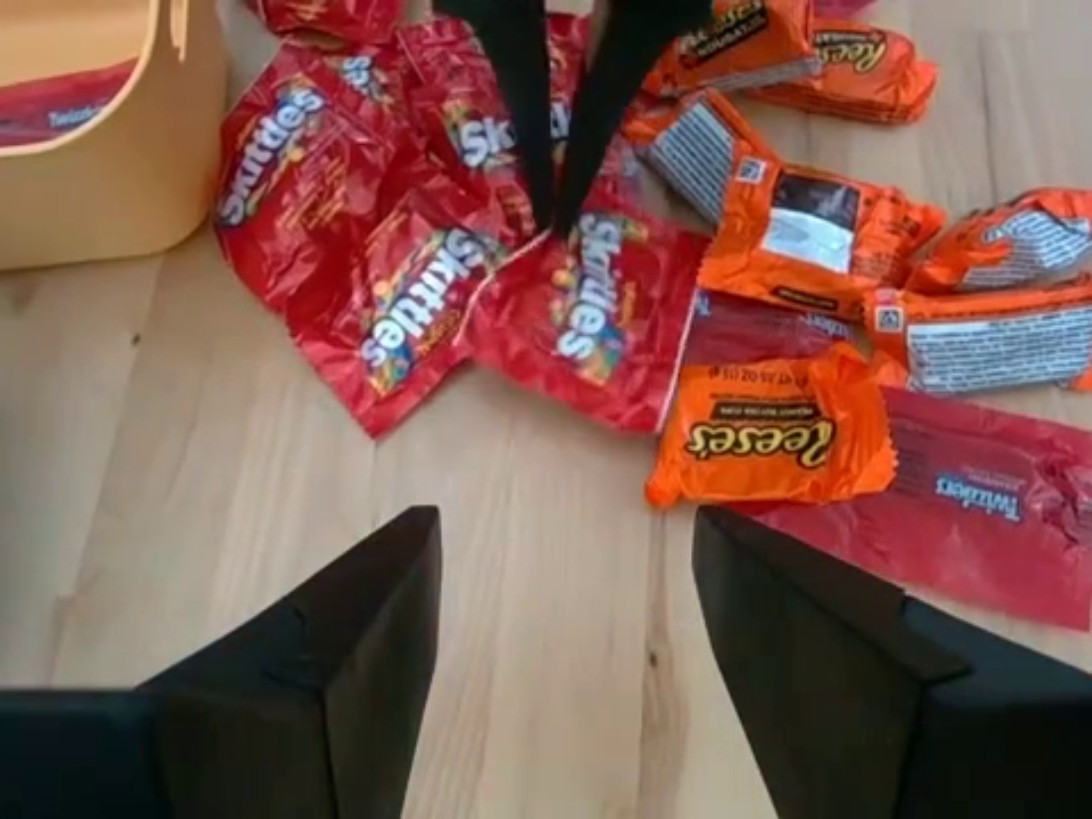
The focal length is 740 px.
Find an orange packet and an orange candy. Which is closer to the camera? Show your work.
Orange packet: at (776, 431), depth ≈ 22.8 cm
Orange candy: at (872, 87), depth ≈ 27.1 cm
Depths: 22.8 < 27.1
Answer: orange packet
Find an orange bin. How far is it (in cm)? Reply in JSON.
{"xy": [98, 194], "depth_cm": 23.1}
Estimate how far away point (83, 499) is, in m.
0.25
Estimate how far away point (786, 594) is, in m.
0.08
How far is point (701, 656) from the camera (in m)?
0.23
